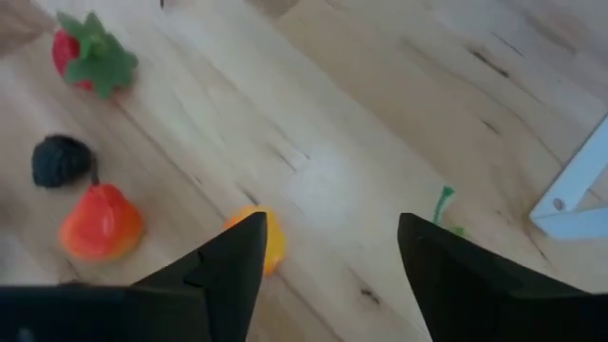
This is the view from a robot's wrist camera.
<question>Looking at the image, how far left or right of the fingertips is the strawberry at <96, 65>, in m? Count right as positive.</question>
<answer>-0.113</answer>
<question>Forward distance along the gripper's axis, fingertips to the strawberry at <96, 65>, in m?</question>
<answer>0.064</answer>
